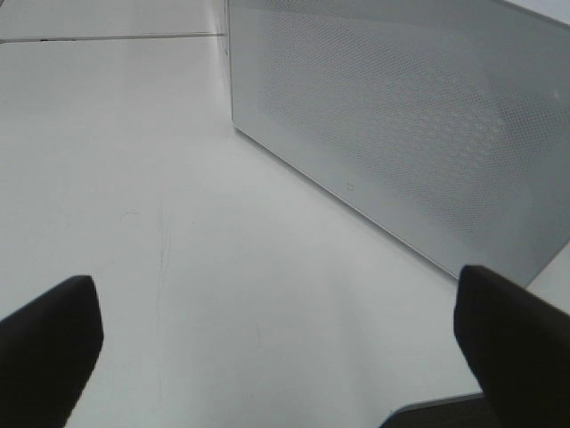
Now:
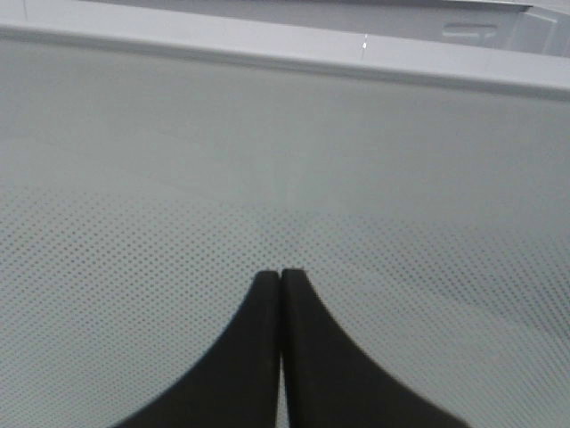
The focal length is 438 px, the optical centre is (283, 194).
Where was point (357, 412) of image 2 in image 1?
on the gripper
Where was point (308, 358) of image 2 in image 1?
on the gripper
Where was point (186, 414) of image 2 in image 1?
on the gripper
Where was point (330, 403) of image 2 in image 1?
on the gripper
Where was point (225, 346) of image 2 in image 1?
on the gripper
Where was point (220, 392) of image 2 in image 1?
on the gripper
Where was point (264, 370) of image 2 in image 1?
on the gripper
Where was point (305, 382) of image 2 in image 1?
on the gripper
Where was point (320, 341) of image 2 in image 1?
on the gripper
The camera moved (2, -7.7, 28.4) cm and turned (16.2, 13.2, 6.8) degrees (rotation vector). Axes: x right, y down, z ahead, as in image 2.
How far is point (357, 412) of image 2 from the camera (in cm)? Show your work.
Match in image 1: it moves with the camera, so can't triangulate
Depth ~ 6.0 cm
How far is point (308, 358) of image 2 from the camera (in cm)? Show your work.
Match in image 1: it moves with the camera, so can't triangulate
Depth ~ 7.7 cm
